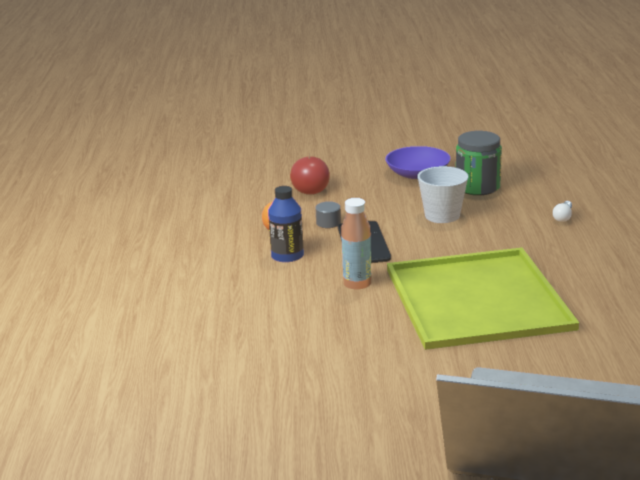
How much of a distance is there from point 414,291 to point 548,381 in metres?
0.320

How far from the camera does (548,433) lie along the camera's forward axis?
1.155 meters

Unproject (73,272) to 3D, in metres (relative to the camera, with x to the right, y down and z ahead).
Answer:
(-0.422, 0.056, 1.797)

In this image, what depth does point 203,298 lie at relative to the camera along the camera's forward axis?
5.565 ft

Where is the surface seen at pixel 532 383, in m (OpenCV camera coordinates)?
(0.288, 0.195, 1.423)

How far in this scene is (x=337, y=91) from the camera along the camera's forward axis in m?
2.605

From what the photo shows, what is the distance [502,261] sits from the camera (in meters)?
1.760

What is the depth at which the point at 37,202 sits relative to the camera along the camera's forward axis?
207.0cm

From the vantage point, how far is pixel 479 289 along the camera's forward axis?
167.8 centimetres

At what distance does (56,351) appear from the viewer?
5.152 ft

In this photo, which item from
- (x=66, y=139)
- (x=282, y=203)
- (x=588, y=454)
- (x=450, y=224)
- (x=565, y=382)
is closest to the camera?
(x=588, y=454)

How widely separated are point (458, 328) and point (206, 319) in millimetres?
390

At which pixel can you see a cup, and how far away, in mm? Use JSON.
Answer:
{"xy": [442, 193], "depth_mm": 1870}

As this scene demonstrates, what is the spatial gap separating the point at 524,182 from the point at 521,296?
0.459 meters

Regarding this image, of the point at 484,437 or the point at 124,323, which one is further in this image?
the point at 124,323

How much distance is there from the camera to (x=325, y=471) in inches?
50.94

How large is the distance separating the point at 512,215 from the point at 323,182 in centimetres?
36.5

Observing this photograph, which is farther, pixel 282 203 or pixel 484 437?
pixel 282 203
